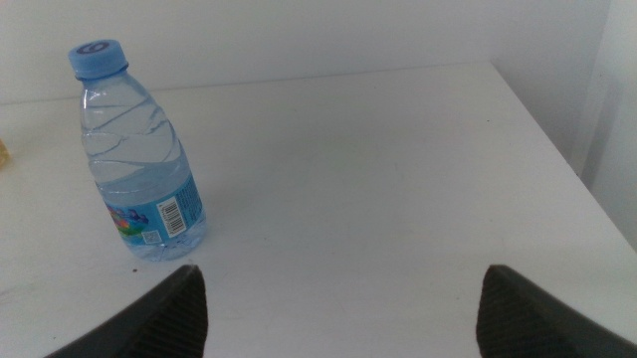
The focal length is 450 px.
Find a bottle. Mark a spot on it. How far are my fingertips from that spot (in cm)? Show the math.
Where the fingertips would meet: pixel (343, 298), depth ≈ 11.9 cm
Bottle: pixel (137, 160), depth ≈ 30.5 cm
Forward = object depth − fingertip depth = 30.5 − 11.9 = 18.6 cm
Right of the fingertips ≈ -12.9 cm
Down from the fingertips ≈ -4.4 cm
Total distance = √(forward² + right² + down²) = √(18.6² + (-12.9)² + (-4.4)²) = 23.1 cm
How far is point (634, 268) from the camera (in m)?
0.304
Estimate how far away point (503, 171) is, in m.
0.408
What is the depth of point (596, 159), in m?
0.633
